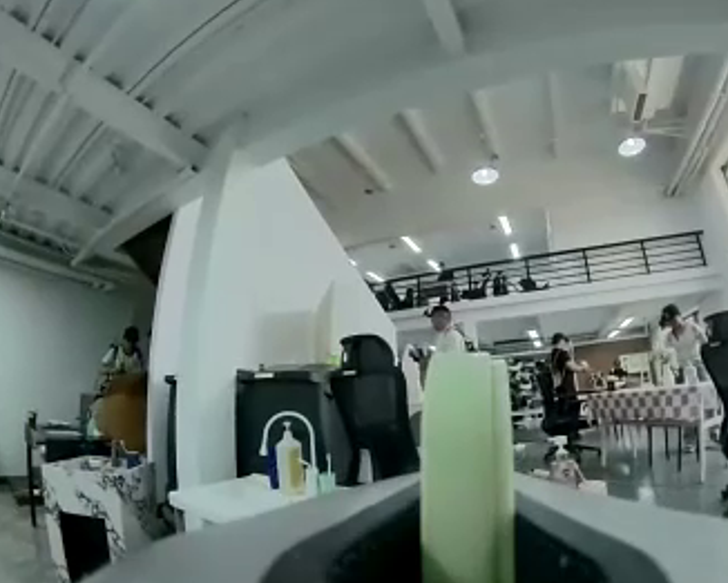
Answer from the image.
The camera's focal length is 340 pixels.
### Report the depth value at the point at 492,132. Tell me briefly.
Looks like 20 feet.

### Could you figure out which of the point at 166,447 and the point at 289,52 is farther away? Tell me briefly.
The point at 166,447, by depth.

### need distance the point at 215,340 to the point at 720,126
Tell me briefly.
Somewhere around 23 feet.

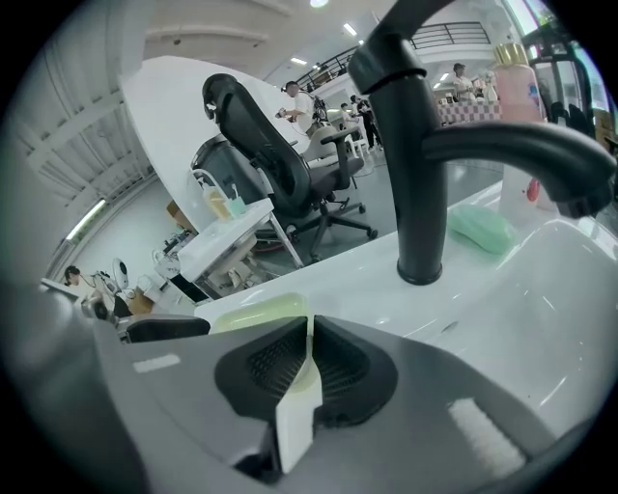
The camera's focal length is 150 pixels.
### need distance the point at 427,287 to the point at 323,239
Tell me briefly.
Somewhere around 3 feet.

